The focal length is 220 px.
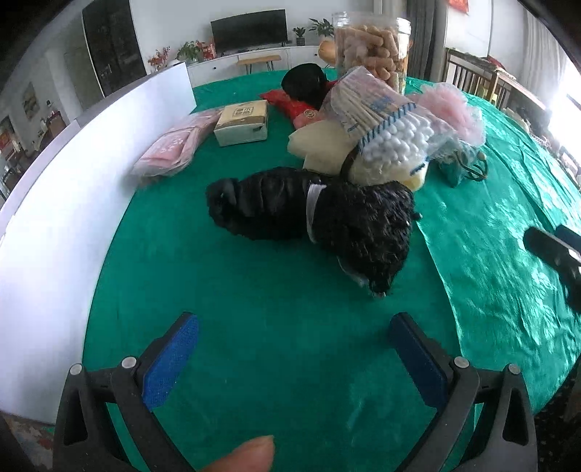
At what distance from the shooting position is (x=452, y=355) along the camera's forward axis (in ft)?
0.303

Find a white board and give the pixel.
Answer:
(54, 203)

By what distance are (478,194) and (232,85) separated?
1.614ft

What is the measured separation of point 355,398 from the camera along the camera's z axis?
0.089 metres

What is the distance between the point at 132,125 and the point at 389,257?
0.889 ft

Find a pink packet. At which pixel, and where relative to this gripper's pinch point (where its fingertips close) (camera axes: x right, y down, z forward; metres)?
[174, 145], offset (-0.115, -0.136, 0.047)

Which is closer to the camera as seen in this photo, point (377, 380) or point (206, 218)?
point (377, 380)

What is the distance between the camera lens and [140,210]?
17.4cm

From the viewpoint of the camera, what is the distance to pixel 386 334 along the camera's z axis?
0.106 meters

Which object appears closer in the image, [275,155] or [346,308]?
[346,308]

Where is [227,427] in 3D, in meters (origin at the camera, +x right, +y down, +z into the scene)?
(-0.033, 0.089, 0.082)

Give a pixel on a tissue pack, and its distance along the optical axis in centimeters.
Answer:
[243, 123], 20.1 centimeters

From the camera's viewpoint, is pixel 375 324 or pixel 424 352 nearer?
pixel 424 352

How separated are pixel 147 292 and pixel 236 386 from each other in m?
0.087

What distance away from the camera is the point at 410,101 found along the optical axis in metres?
0.109

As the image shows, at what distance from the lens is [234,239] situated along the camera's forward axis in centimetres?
14.6

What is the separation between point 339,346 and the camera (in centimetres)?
10.5

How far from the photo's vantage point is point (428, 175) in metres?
0.177

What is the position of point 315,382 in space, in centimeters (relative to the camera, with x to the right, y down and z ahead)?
(1.1, 6.5, 9.5)

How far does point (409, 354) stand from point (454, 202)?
0.483 feet
